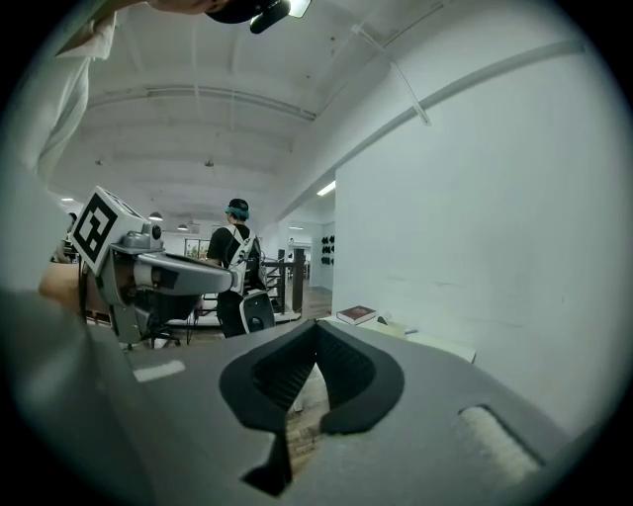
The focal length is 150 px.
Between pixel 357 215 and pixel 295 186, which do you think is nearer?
pixel 357 215

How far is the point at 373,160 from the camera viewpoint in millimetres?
1052

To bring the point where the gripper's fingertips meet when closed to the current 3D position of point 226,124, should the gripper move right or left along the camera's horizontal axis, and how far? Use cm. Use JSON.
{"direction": "left", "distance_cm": 171.6}

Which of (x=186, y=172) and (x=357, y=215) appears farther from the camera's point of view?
(x=186, y=172)

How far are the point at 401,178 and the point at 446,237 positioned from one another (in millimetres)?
481

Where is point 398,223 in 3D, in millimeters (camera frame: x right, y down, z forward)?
(514, -165, 870)

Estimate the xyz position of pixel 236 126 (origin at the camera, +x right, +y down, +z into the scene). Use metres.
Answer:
(-1.547, -2.404, 2.186)

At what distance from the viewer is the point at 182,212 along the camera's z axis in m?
4.541

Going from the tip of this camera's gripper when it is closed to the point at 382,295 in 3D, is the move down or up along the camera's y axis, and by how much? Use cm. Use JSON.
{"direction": "down", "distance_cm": 25.9}

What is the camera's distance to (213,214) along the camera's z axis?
16.488 feet

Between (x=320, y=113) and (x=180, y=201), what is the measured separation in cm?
605.3

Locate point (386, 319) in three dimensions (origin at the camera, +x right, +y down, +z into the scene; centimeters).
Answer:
(34.4, 34.6, 66.1)

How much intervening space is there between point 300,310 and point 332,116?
119.57 inches

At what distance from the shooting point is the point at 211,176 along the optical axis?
3758 mm

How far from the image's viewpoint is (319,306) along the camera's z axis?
318.3 cm

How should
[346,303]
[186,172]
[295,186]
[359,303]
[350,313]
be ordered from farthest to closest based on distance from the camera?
1. [186,172]
2. [295,186]
3. [346,303]
4. [359,303]
5. [350,313]

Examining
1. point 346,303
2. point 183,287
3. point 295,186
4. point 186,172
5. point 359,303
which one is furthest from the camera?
point 186,172

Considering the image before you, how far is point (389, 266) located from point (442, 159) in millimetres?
709

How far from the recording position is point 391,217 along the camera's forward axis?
915 mm

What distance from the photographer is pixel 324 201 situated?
455.4cm

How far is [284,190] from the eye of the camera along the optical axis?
320.5 cm

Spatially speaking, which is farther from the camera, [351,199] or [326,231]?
[326,231]

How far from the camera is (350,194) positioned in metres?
1.314

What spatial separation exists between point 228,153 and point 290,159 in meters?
1.578

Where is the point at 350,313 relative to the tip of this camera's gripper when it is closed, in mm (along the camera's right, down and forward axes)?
(225, 360, 801)

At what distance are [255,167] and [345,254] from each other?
3.833 meters

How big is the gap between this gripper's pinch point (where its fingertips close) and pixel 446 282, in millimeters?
805
